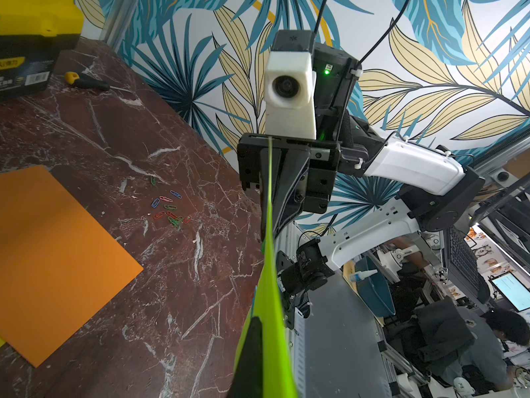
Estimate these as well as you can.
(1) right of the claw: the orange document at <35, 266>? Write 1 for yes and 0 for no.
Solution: 0
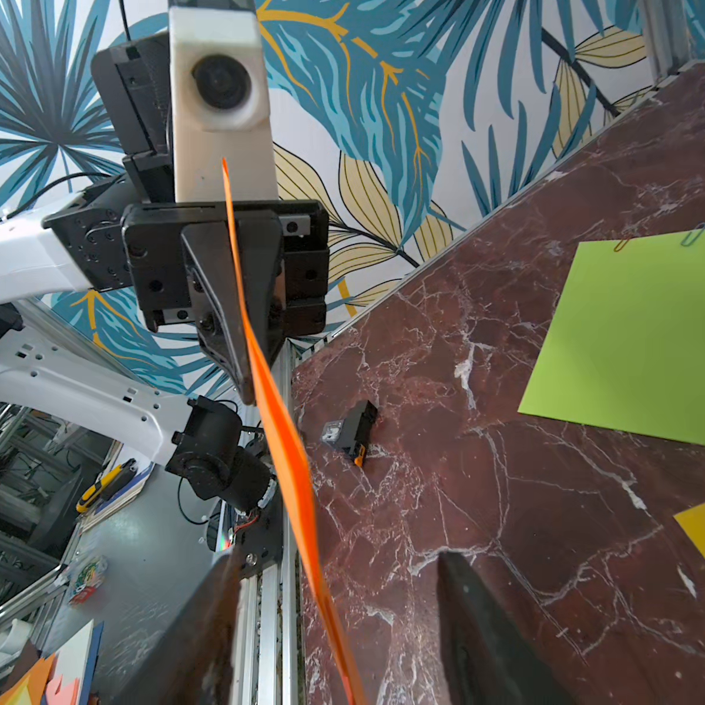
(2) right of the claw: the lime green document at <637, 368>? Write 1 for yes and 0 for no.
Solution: 1
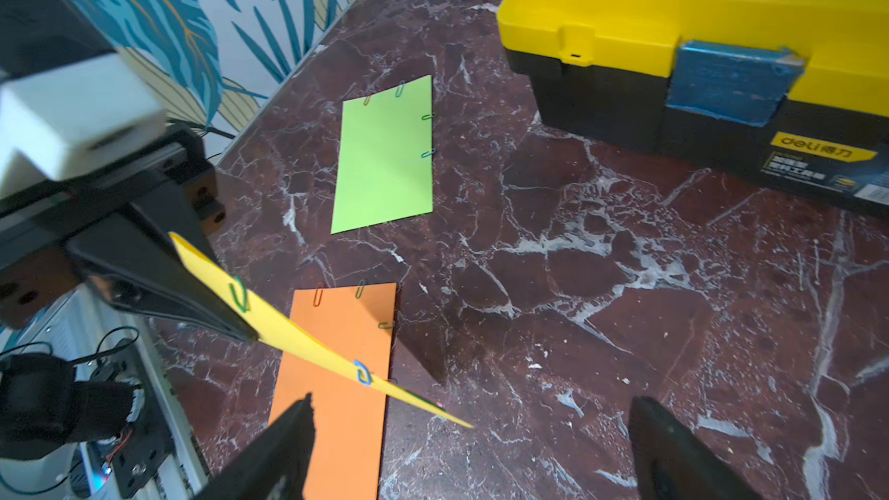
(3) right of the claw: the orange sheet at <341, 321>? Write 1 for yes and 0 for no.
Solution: 0
